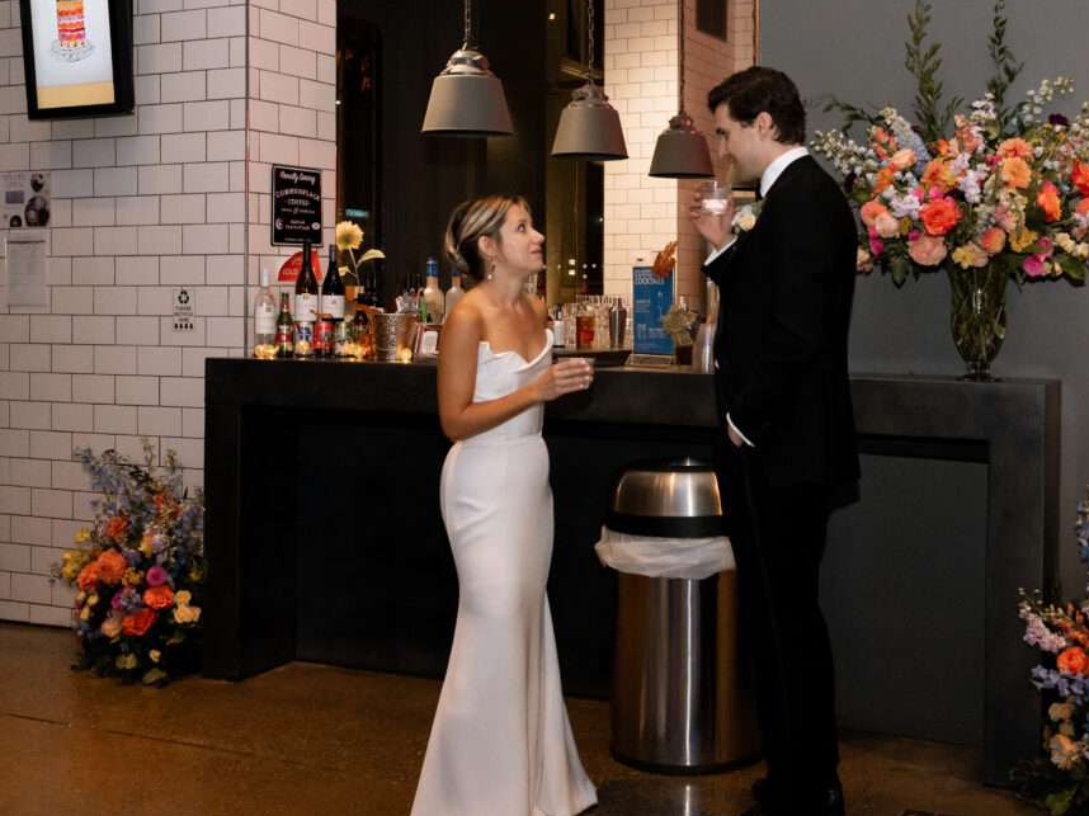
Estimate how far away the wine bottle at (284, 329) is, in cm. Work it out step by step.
Edges: (286, 291), (284, 359)
True size ≈ 23.7 cm
Apparent size = √((286 - 284)² + (359 - 291)²) = 68 px
Focal length ≈ 1350 px
Distance = focal length · true size / apparent size = 1350 · 23.7 / 68 = 470.5 cm
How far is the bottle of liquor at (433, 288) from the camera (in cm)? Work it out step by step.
Edges: (429, 257), (438, 325)
True size ≈ 24.5 cm
Apparent size = √((438 - 429)² + (325 - 257)²) = 69 px
Distance = focal length · true size / apparent size = 1350 · 24.5 / 69 = 479.3 cm
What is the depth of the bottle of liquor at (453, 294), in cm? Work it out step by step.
Edges: (460, 274), (443, 319)
True size ≈ 17.2 cm
Apparent size = √((460 - 443)² + (319 - 274)²) = 48 px
Distance = focal length · true size / apparent size = 1350 · 17.2 / 48 = 483.8 cm
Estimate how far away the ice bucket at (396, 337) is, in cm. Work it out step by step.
Edges: (370, 328), (418, 328)
True size ≈ 17.0 cm
Apparent size = 418 - 370 = 48 px
Distance = focal length · true size / apparent size = 1350 · 17.0 / 48 = 478.1 cm
